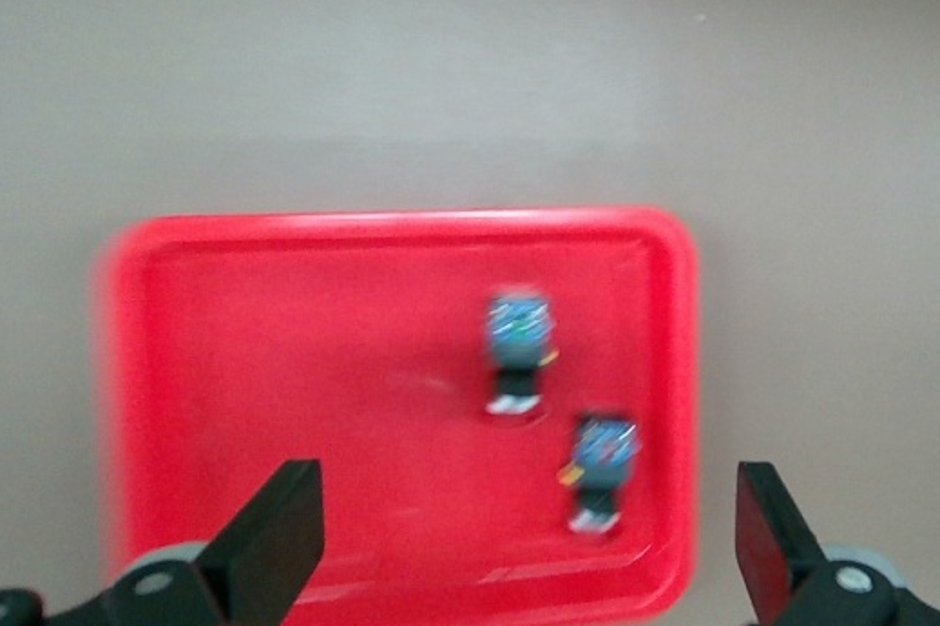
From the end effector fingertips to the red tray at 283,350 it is 0.299 m.
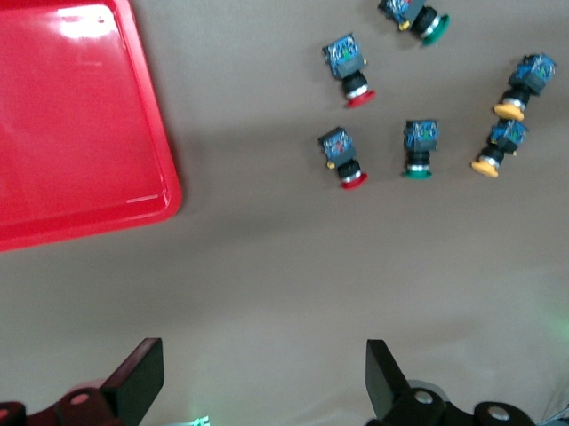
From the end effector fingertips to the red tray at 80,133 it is 0.359 m.
